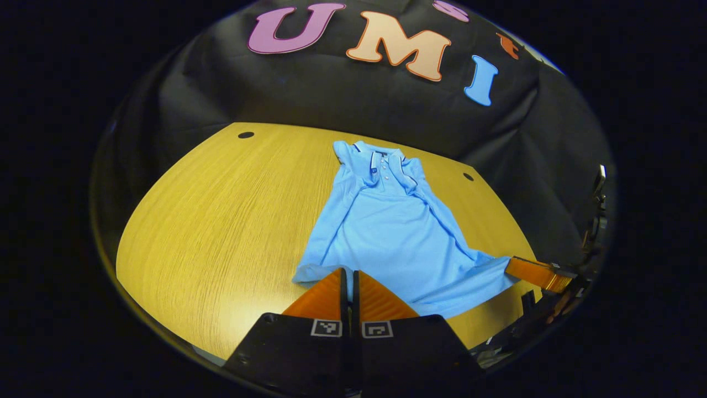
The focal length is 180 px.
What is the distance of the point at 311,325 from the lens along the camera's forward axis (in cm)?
6.1

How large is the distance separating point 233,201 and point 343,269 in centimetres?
24.2

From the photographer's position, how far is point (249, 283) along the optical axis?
0.169 meters

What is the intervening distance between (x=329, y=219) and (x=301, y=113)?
0.467m

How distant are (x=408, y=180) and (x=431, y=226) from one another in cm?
13.1

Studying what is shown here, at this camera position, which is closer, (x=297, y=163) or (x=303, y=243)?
(x=303, y=243)

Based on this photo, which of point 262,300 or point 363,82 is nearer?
point 262,300

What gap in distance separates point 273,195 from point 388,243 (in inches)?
8.45

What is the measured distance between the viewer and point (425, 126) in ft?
1.842

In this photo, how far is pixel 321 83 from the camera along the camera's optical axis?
0.429 meters

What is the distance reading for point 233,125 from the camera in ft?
1.584

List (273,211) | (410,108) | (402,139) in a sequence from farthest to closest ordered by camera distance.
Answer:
(402,139)
(410,108)
(273,211)

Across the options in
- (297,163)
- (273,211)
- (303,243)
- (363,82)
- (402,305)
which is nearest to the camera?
(402,305)

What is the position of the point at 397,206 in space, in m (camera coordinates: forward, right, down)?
(0.333, 0.085, 0.010)

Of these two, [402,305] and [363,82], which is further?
[363,82]

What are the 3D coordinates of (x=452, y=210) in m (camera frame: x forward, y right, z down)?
(0.375, 0.234, 0.023)

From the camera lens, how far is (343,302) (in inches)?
3.56

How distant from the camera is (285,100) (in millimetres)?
463

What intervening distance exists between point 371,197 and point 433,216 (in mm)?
135

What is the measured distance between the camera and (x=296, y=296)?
17.6 cm

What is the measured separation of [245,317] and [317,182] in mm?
294

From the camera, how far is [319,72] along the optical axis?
1.289 feet

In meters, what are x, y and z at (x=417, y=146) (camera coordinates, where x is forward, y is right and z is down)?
(0.632, 0.252, -0.248)
